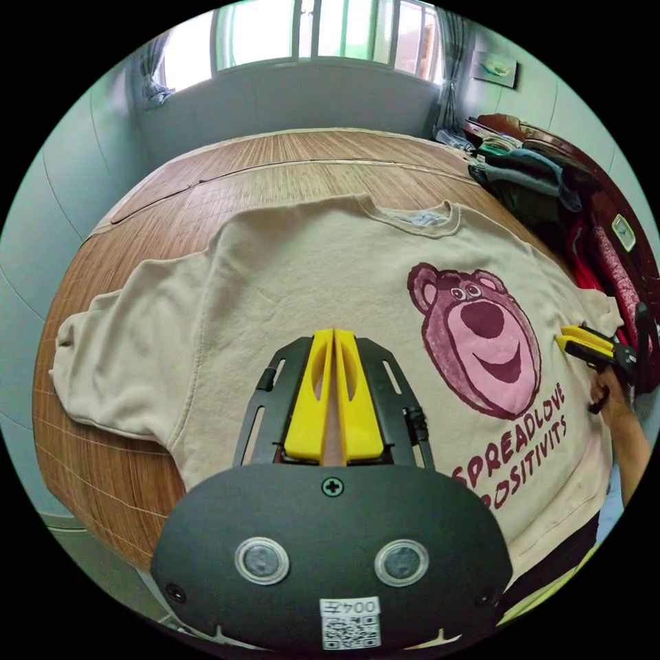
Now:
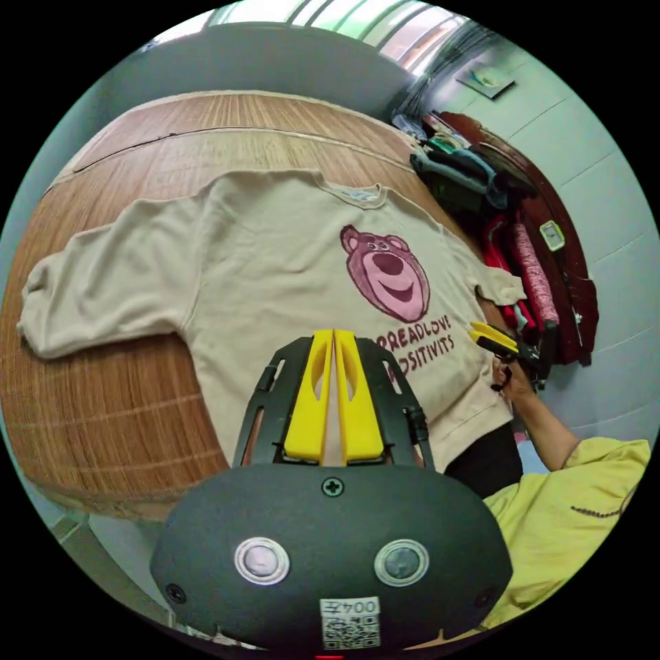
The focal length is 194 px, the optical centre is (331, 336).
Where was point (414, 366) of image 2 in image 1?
[516, 486]
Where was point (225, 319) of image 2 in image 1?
[224, 440]
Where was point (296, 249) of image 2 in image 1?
[339, 317]
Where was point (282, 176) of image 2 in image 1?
[317, 208]
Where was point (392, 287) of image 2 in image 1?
[493, 361]
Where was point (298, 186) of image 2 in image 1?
[339, 219]
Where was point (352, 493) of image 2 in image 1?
on the gripper
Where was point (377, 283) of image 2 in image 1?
[471, 359]
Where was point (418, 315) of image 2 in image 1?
[529, 399]
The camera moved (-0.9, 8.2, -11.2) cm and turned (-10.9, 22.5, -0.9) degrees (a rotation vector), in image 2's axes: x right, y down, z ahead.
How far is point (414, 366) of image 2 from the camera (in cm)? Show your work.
Match in image 1: (516, 486)
Lens distortion: too large to triangulate
Depth ≈ 31.9 cm
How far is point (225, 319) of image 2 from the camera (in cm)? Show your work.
Match in image 1: (224, 440)
Lens distortion: too large to triangulate
Depth ≈ 21.5 cm
